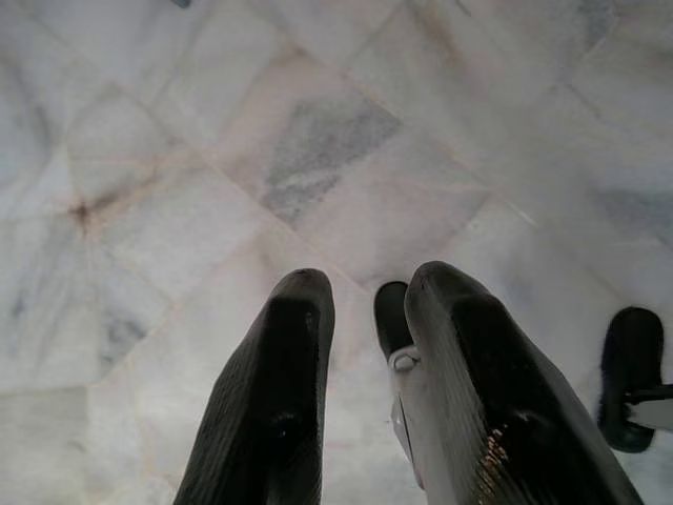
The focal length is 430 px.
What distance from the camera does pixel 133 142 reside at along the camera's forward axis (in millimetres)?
753

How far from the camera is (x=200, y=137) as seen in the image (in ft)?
2.371

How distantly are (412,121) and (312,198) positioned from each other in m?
0.196

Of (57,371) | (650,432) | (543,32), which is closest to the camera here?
(650,432)

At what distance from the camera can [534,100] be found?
63.9 centimetres

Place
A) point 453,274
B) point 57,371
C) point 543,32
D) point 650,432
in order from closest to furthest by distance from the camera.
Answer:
point 453,274
point 650,432
point 543,32
point 57,371

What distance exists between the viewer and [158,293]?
0.713m

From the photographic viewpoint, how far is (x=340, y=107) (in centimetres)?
68.3

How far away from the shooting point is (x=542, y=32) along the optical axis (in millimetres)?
647

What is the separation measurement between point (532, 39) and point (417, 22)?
0.177 meters

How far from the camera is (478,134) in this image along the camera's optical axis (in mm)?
647

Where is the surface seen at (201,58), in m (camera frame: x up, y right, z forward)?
(0.334, -0.241, 0.739)

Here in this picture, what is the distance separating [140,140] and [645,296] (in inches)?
32.99

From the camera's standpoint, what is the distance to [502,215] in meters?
0.635

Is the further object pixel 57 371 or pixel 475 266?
pixel 57 371

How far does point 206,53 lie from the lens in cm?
73.7

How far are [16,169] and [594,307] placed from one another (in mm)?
1026

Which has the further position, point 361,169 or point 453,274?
point 361,169

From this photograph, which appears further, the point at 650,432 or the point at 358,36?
the point at 358,36

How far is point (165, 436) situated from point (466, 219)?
590 mm

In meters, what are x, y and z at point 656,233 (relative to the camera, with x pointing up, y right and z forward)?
(0.025, 0.448, 0.601)

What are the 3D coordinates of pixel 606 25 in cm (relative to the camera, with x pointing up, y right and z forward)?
(33.6, 39.7, 63.4)

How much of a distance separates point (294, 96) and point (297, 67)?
0.048m
